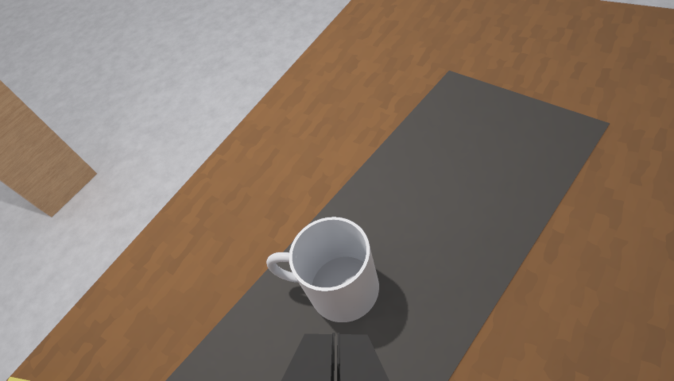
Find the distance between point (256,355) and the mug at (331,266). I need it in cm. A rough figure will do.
13 centimetres
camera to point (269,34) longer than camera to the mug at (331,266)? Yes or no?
yes
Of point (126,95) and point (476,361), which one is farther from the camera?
point (126,95)
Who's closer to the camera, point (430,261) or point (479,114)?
point (430,261)
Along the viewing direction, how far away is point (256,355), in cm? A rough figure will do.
46 centimetres
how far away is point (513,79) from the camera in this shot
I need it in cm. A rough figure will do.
64 centimetres
